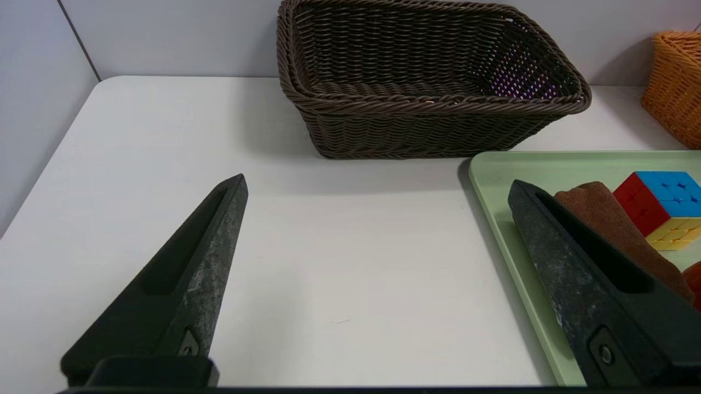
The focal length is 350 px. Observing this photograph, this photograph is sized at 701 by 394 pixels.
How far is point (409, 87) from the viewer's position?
1.538 ft

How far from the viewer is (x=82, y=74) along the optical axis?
0.417 metres

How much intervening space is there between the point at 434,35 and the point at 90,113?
1.370ft

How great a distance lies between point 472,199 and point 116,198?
348 mm

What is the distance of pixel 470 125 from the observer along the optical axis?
34.2 cm

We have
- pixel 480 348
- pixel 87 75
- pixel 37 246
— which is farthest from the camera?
pixel 87 75

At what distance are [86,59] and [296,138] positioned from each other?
0.926 feet

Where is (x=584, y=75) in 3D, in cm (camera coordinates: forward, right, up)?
(52.8, 35.4, 18.8)

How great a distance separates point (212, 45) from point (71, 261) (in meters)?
0.290

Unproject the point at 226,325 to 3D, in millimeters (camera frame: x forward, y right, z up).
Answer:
(262, -92, -94)

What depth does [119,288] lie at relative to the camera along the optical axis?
0.273m

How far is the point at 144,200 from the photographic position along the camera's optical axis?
0.329 m

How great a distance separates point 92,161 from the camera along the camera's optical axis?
354mm

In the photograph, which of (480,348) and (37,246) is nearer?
(480,348)

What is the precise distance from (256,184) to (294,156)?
0.055m

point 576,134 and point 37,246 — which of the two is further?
point 576,134

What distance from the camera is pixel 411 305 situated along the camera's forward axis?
285 millimetres

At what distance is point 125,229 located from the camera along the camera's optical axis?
308mm

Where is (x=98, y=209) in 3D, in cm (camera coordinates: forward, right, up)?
(31.8, -22.9, -0.9)

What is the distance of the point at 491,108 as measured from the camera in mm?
305

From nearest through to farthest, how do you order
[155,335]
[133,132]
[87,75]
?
[155,335], [133,132], [87,75]

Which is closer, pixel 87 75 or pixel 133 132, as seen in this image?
pixel 133 132

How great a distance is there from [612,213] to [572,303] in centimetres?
24.6
